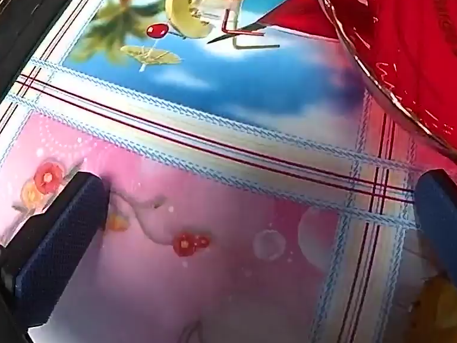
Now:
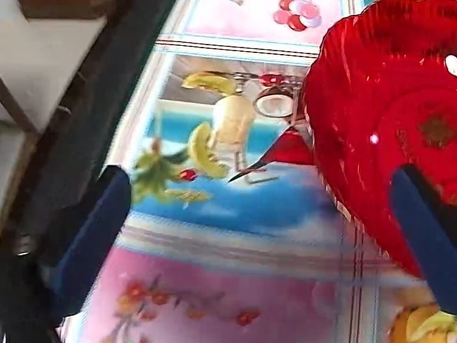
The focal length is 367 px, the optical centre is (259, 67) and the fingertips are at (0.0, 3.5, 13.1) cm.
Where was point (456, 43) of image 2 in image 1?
out of view
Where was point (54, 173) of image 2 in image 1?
[3, 29]
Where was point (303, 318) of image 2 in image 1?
[280, 261]
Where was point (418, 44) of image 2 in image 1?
out of view
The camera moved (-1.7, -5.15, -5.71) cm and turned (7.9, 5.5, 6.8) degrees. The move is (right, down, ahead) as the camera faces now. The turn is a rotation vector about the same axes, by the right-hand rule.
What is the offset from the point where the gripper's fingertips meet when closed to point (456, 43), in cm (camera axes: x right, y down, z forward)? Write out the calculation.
In image 1: out of view, so can't triangulate
Depth by eye: about 24.2 cm
Right of the camera: about 14.5 cm
Down from the camera: about -1.8 cm
Offset = (right, down, depth) - fingertips = (14.5, -1.8, 24.2) - (0.0, 3.5, 13.1) = (14.5, -5.3, 11.1) cm
Between the fingers? no
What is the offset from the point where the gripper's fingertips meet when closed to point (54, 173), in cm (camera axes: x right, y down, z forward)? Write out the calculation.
In image 1: (3, 29)
Lens distortion: too large to triangulate
Depth by eye: about 20.0 cm
Right of the camera: about -13.0 cm
Down from the camera: about 6.7 cm
Offset = (right, down, depth) - fingertips = (-13.0, 6.7, 20.0) - (0.0, 3.5, 13.1) = (-13.0, 3.2, 6.9) cm
Between the fingers? no
